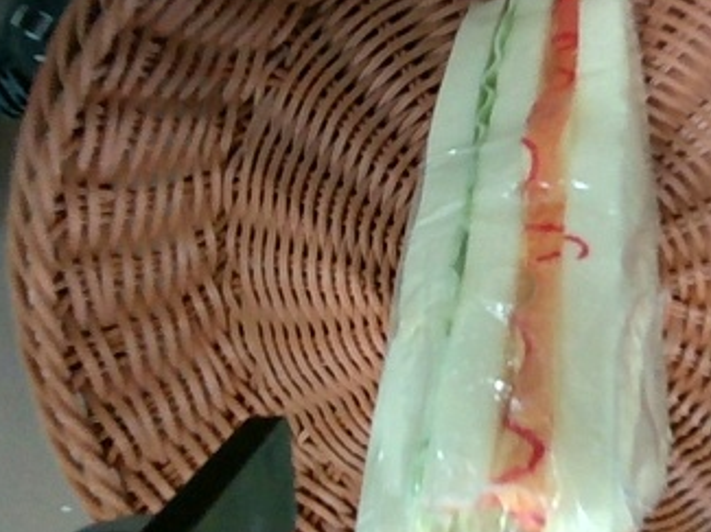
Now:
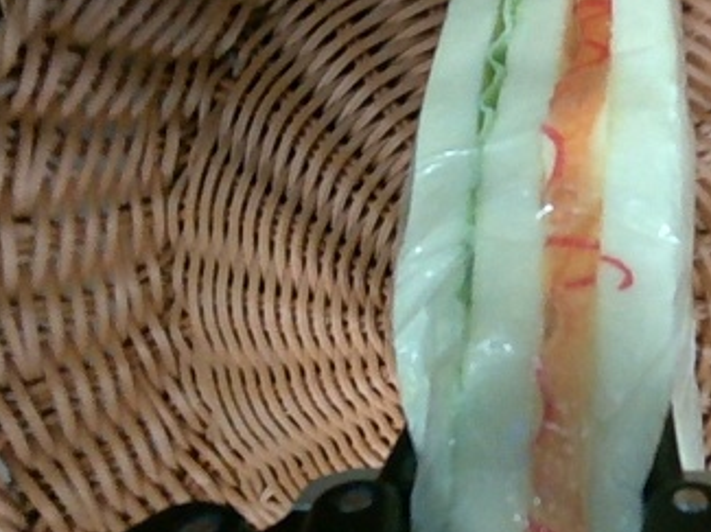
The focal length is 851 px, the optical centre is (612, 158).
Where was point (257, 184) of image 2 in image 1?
[303, 161]
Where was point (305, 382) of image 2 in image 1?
[340, 335]
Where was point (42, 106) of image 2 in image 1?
[127, 88]
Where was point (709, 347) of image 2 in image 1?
[695, 309]
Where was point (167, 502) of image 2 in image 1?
[216, 440]
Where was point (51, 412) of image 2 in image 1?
[123, 355]
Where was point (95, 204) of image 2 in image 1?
[164, 175]
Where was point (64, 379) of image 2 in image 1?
[134, 327]
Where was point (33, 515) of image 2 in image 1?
[108, 442]
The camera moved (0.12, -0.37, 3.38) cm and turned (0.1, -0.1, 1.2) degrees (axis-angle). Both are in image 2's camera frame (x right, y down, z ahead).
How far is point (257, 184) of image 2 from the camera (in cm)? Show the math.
Match in image 1: (303, 161)
Lens distortion: small
With the camera's turn undone = (303, 161) rotated by (-0.1, 0.1, -1.2) degrees = (305, 169)
Parallax in x = 305 - 257 = 48 px
Pixels from centre = 305 - 612 = -307 px
Depth = (focal length * move right - pixels from centre * move ahead) / parallax = (851 * 0.12 - (-307) * 3.38) / 48 = (102.12 - (-1037.66)) / 48 = 1139.78 / 48 = 23.7 cm
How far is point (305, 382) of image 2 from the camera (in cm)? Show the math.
Match in image 1: (340, 335)
Lens distortion: small
With the camera's turn undone = (340, 335) rotated by (-0.1, 0.1, -1.2) degrees = (345, 342)
Parallax in x = 345 - 305 = 40 px
Pixels from centre = 345 - 612 = -267 px
Depth = (focal length * move right - pixels from centre * move ahead) / parallax = (851 * 0.12 - (-267) * 3.38) / 40 = (102.12 - (-902.46)) / 40 = 1004.58 / 40 = 25.1 cm
